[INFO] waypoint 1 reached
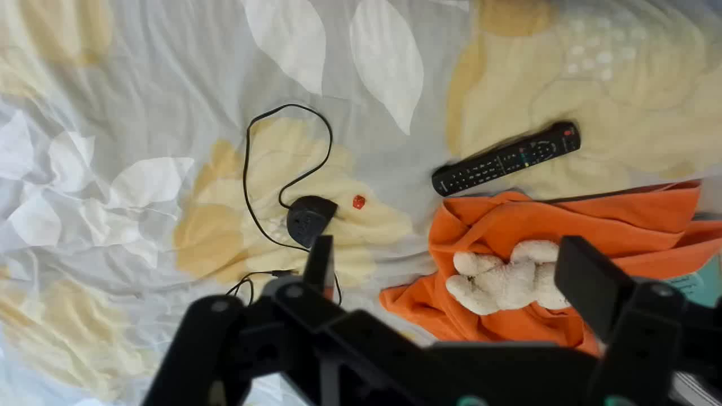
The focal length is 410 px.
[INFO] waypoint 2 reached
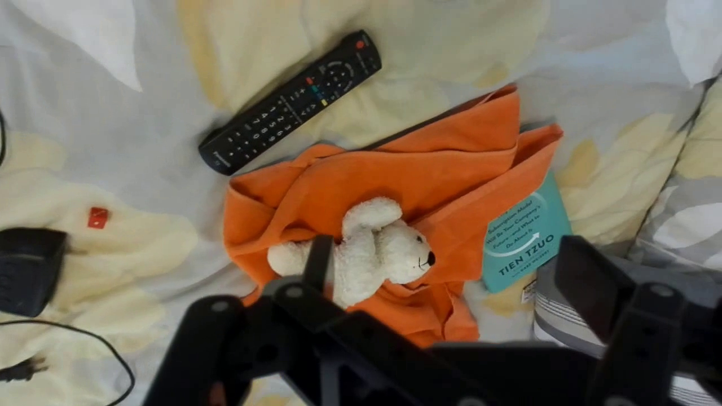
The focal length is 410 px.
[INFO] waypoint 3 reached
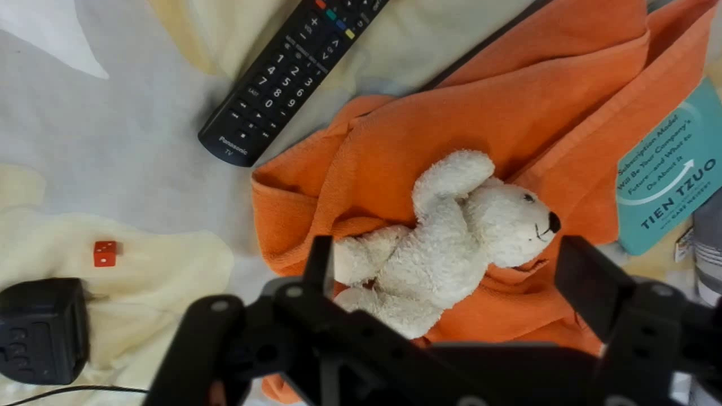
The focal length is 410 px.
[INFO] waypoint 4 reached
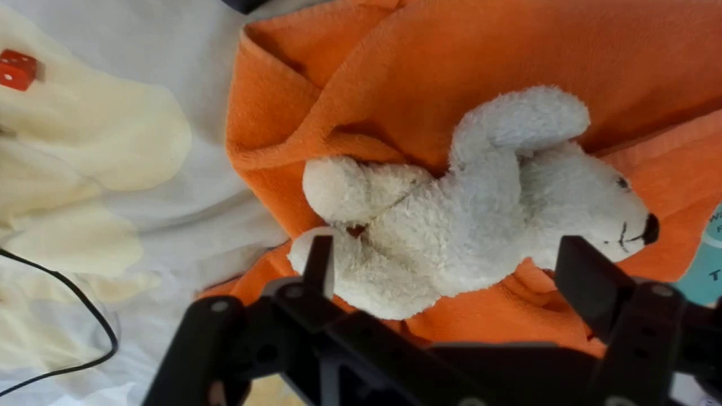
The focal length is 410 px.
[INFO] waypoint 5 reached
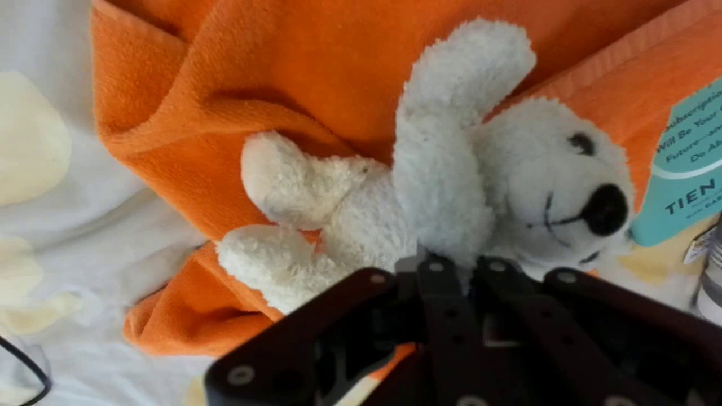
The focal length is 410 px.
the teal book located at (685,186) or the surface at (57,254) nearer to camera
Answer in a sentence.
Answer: Depth-wise, of the teal book located at (685,186) and the surface at (57,254), the nearer is the surface at (57,254).
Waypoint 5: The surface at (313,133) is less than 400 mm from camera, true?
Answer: Yes
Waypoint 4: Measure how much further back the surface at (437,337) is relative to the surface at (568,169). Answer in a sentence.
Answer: Depth-wise, the surface at (437,337) exceeds the surface at (568,169) by 100 mm.
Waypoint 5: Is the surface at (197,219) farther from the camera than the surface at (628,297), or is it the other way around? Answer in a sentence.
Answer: Of the surface at (197,219) and the surface at (628,297), the more remote from the camera is the surface at (197,219).
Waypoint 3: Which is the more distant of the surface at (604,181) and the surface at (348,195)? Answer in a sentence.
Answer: Comparing how far the surface at (604,181) and the surface at (348,195) are from the camera, the farther is the surface at (604,181).
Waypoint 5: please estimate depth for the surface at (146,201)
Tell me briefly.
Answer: The scene depth at the surface at (146,201) is 271 mm.
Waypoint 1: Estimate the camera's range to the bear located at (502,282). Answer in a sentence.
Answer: Along the camera's viewing axis, the bear located at (502,282) is 646 mm out.
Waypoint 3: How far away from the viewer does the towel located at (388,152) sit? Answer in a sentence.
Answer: The towel located at (388,152) appears at a camera distance of 349 mm.
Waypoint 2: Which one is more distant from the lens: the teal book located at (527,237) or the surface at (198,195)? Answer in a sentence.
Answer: When the teal book located at (527,237) and the surface at (198,195) are compared by camera distance, the farther is the teal book located at (527,237).
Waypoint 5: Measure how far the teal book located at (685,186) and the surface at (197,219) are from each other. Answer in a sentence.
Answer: The teal book located at (685,186) and the surface at (197,219) are 381 mm apart.
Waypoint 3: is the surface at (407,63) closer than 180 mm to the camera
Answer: No
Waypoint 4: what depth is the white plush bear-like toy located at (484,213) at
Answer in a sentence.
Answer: The camera sees the white plush bear-like toy located at (484,213) at a depth of 214 mm.
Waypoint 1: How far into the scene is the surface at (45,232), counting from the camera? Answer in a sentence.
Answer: The estimated depth of the surface at (45,232) from the camera is 769 mm.
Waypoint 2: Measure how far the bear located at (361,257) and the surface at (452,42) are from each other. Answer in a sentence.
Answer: The distance of the bear located at (361,257) from the surface at (452,42) is about 266 mm.
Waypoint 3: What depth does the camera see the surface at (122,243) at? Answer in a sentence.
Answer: The distance between the lens and the surface at (122,243) is 348 mm.
